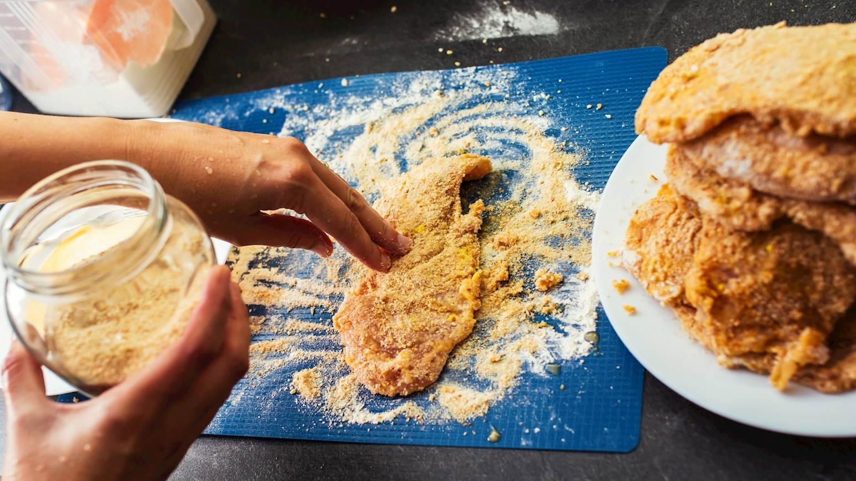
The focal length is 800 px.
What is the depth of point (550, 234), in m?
0.531
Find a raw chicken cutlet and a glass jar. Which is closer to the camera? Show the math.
Raw chicken cutlet: at (418, 281), depth ≈ 52.3 cm
Glass jar: at (100, 271), depth ≈ 33.2 cm
Compare the depths: 33.2 < 52.3
Closer to the camera: glass jar
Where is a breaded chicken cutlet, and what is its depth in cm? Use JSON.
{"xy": [760, 310], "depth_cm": 40.7}
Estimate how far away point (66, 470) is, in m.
0.353
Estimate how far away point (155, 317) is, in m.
0.352
